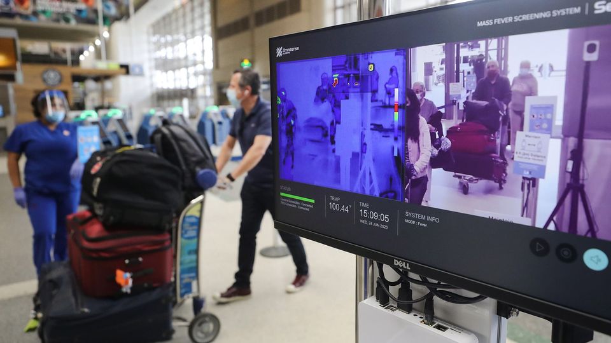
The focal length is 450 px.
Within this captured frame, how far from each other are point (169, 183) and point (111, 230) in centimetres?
43

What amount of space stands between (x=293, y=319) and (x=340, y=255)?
1.27 metres

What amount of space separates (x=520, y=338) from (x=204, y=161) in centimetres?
229

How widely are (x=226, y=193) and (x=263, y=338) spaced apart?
185 inches

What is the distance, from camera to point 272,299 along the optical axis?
3.51 metres

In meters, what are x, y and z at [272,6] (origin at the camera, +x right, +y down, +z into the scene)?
(-1.28, -6.48, 17.55)

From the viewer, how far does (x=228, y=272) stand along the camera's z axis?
4098 mm

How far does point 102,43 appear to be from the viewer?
1224cm

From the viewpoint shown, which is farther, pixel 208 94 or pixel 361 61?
pixel 208 94

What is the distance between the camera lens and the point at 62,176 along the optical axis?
3518 mm

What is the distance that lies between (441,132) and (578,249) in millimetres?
318

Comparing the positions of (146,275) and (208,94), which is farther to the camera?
(208,94)

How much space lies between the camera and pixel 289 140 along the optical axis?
1223 mm

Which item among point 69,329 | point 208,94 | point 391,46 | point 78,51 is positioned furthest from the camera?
point 208,94

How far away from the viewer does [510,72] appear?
30.6 inches

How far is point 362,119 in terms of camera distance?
3.37ft

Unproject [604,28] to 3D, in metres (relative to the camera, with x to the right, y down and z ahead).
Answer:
(0.45, -0.21, 0.67)

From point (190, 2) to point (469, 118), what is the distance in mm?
25036

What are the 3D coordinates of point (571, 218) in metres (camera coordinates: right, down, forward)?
(0.44, 0.08, 0.74)

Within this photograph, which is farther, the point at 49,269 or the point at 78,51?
the point at 78,51

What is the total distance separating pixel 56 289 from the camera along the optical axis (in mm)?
2633

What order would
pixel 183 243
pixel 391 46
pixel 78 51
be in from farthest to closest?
pixel 78 51
pixel 183 243
pixel 391 46

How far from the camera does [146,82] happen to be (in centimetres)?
2534
